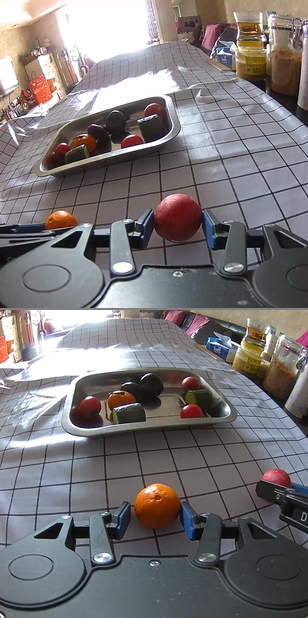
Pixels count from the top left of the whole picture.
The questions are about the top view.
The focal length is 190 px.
Out of the tray seen at (171, 135) and the red fruit seen at (178, 217), the one further from the camera is the tray.
The physical width of the red fruit seen at (178, 217) comes out to 3.2 cm.
The vector from the red fruit seen at (178, 217) to the tray seen at (171, 135) has a length of 14.9 cm.
